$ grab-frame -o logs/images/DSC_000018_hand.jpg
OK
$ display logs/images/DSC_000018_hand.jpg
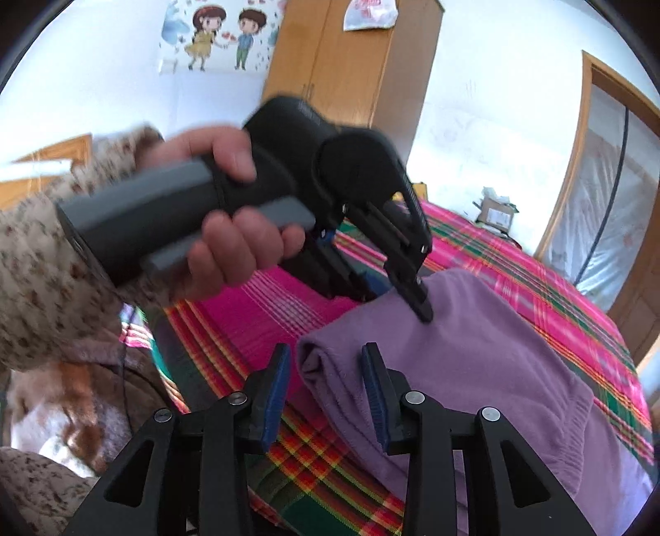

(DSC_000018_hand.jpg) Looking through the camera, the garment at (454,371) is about 0.148 meters away.
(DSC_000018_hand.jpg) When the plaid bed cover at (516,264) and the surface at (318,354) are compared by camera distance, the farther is the plaid bed cover at (516,264).
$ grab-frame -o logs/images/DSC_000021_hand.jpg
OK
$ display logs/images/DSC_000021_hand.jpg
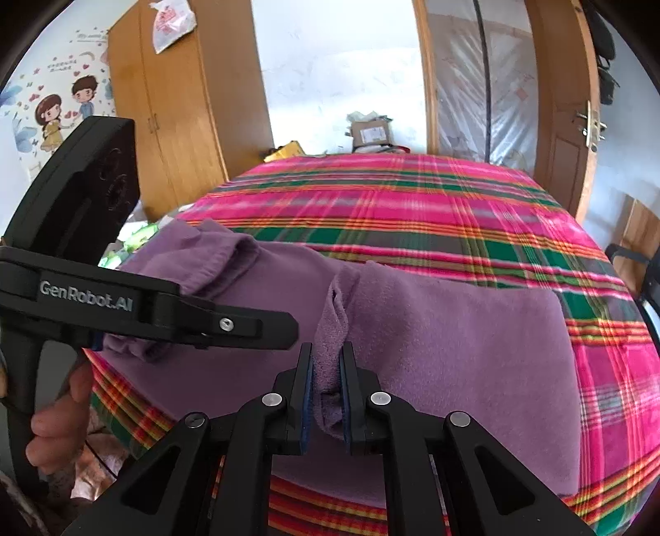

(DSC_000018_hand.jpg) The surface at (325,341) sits 0.130 meters from the camera.
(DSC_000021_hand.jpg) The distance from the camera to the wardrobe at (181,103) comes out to 0.845 meters.
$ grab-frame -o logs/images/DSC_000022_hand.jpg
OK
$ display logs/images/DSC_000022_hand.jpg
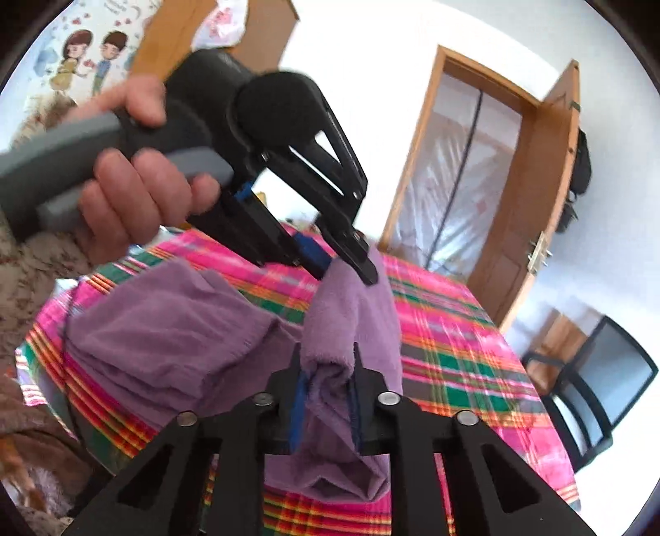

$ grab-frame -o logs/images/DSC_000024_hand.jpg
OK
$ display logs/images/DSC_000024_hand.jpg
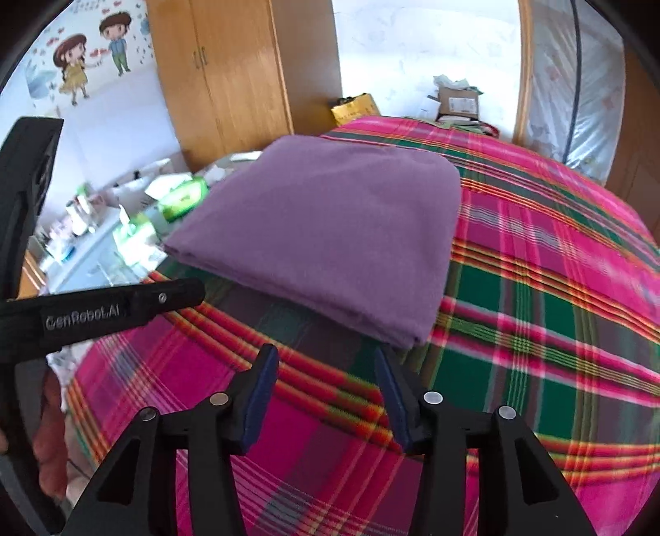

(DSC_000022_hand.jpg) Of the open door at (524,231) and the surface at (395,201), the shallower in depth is the open door at (524,231).
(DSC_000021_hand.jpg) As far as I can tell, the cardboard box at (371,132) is 1.164 meters from the camera.
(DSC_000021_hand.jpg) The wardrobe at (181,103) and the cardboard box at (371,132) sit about 0.992 meters from each other.
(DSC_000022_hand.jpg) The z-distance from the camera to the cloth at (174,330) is 0.217 meters.
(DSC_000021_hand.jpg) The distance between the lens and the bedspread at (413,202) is 0.340 meters.
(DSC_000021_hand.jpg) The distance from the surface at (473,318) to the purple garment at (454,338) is 0.021 meters.
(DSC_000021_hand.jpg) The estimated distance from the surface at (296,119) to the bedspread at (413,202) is 1.369 meters.
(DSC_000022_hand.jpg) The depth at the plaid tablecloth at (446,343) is 0.402 meters.
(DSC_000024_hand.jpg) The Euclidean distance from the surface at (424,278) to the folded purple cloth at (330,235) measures 0.062 meters.
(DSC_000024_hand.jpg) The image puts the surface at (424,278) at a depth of 0.131 meters.
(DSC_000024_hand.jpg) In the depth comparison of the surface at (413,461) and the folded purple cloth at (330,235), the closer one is the surface at (413,461).
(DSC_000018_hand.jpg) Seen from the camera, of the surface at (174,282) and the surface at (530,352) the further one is the surface at (530,352).
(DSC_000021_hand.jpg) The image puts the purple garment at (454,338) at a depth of 0.119 meters.
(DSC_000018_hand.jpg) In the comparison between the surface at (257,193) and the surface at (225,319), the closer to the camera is the surface at (257,193).
